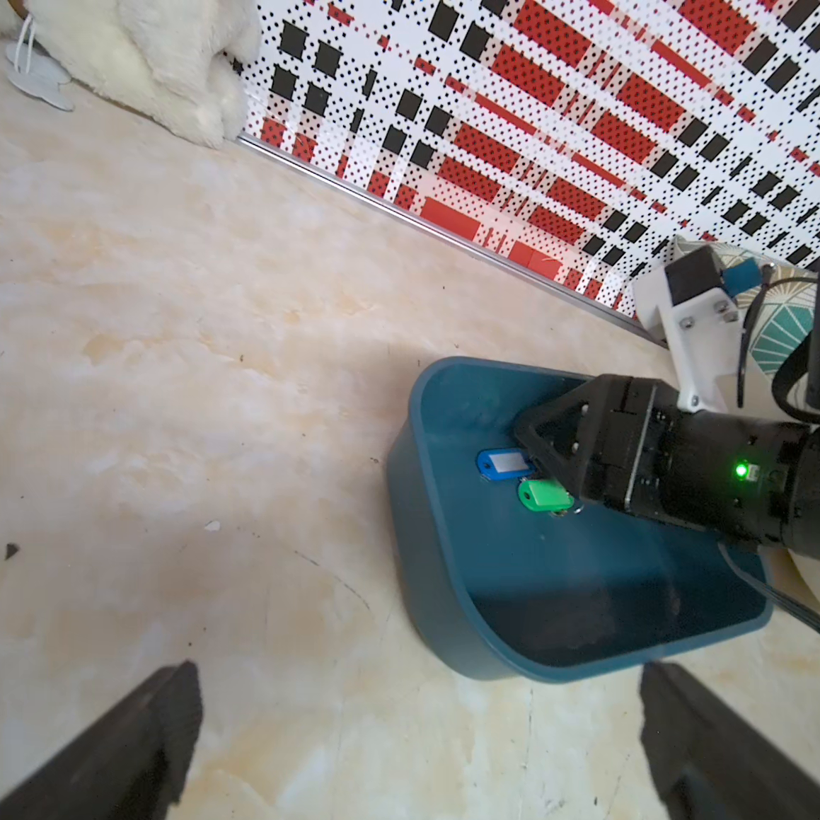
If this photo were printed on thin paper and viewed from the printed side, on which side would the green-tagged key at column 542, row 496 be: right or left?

right

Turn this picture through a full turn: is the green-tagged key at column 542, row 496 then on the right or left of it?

right

